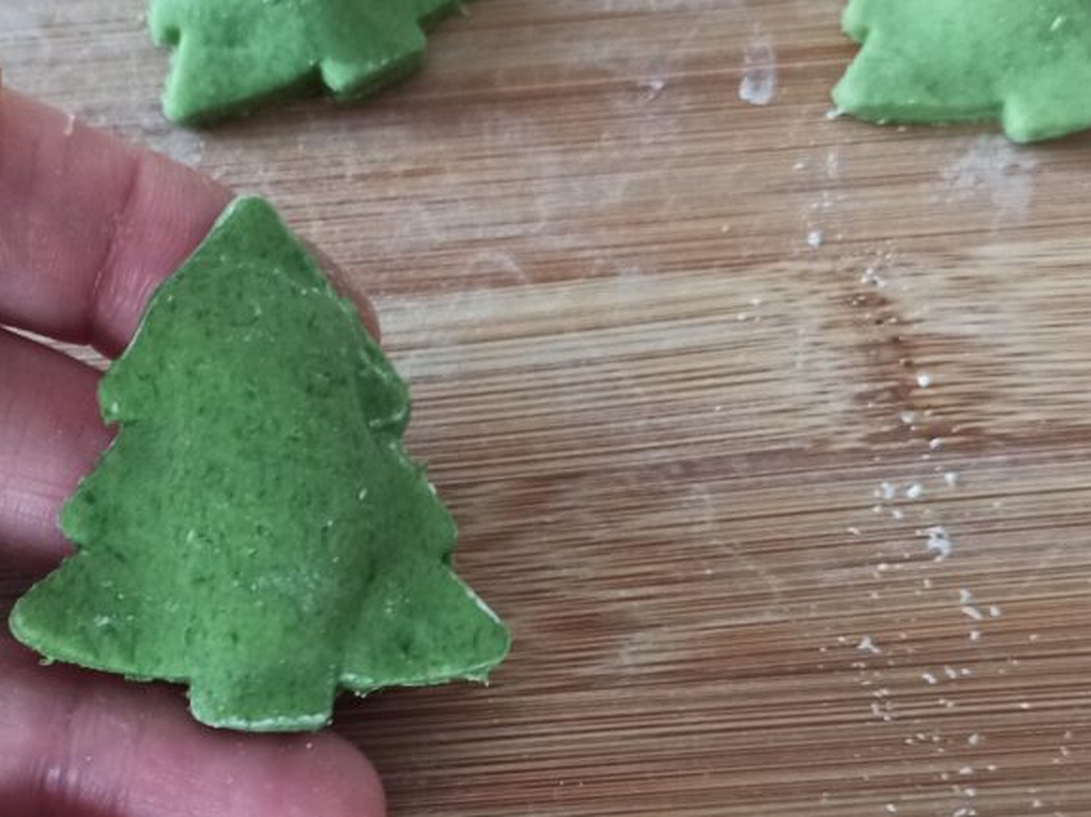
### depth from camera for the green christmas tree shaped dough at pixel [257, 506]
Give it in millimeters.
around 255 mm

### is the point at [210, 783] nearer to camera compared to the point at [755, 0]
yes

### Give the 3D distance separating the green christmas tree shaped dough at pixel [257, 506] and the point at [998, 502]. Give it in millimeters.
around 77 mm

